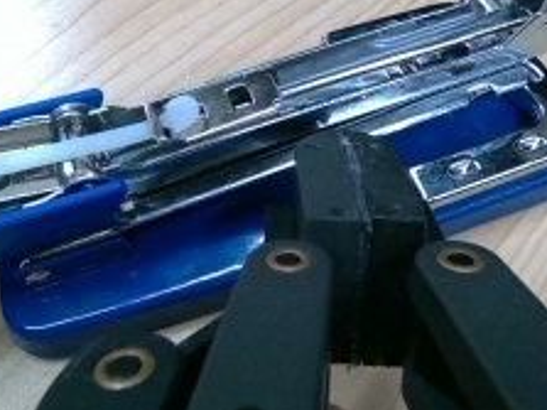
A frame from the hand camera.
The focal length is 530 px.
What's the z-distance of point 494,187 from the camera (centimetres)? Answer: Somewhere near 11.5 centimetres.
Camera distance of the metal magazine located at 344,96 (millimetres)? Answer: Approximately 105 millimetres.
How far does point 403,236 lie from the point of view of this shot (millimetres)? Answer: About 72 millimetres.
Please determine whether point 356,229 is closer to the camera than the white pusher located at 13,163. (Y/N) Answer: Y
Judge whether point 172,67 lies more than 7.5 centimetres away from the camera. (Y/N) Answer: Y
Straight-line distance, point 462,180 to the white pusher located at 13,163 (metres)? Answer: Somewhere around 0.087 metres.
